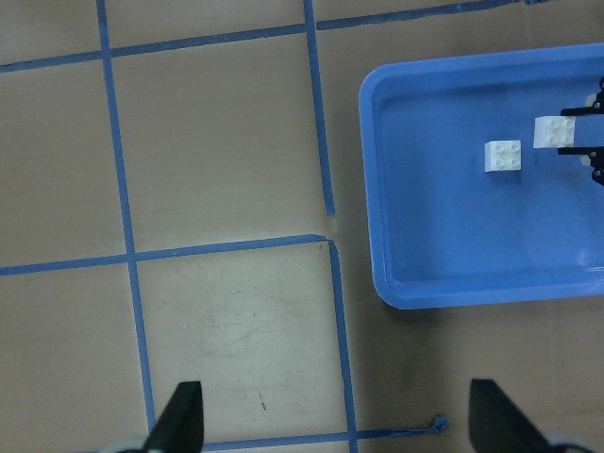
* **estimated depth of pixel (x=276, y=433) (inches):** 21
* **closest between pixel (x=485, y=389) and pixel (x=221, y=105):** pixel (x=485, y=389)
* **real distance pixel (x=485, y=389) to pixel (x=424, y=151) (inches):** 16
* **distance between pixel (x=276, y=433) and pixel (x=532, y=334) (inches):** 13
